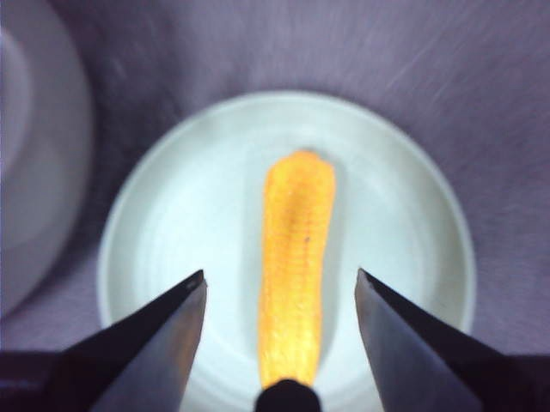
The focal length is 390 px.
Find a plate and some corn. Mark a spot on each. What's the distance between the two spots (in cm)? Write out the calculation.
Plate: pixel (186, 215), depth ≈ 23.4 cm
Corn: pixel (298, 195), depth ≈ 19.8 cm
Difference in the image plane ≈ 6.7 cm
Depth difference = 23.4 - 19.8 = 3.6 cm
Distance = √(difference in the image plane² + depth difference²) = √(6.7² + 3.6²) = 7.6 cm
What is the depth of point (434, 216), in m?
0.22
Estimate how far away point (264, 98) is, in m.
0.22
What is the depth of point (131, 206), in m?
0.22
